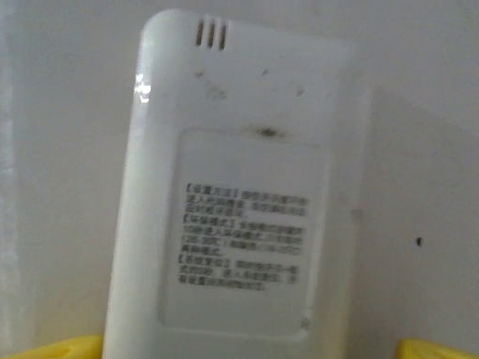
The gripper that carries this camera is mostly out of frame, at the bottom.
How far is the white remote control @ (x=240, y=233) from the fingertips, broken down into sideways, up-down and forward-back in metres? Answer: 0.003 m to the left, 0.035 m up and 0.001 m back
